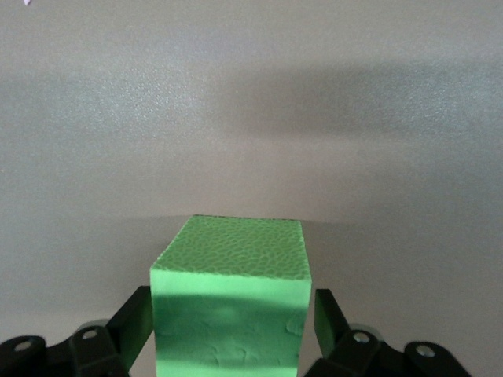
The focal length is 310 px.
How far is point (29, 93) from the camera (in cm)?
15.8
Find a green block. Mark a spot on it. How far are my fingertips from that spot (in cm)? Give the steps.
Where the fingertips would meet: at (234, 306), depth ≈ 16.4 cm
Green block: at (231, 279), depth ≈ 11.4 cm
Forward = object depth - fingertip depth = 11.4 - 16.4 = -5.0 cm
Right of the fingertips ≈ 0.2 cm
Down from the fingertips ≈ -2.9 cm
Total distance = sqrt(forward^2 + right^2 + down^2) = sqrt((-5.0)^2 + 0.2^2 + (-2.9)^2) = 5.8 cm
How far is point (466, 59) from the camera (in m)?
0.144
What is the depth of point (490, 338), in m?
0.186
